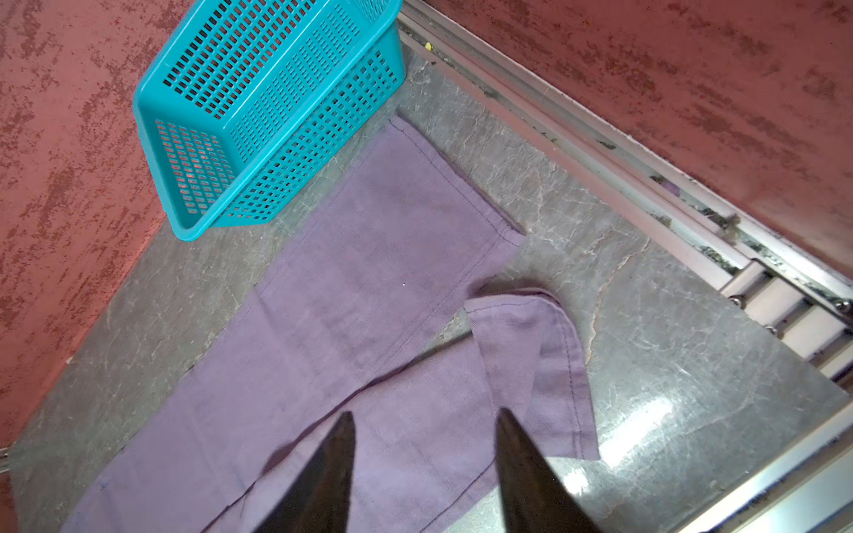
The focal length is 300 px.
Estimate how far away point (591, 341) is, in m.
0.273
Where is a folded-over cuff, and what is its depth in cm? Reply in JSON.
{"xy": [532, 352], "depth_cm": 28.9}
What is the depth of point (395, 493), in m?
0.321
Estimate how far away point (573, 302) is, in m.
0.282
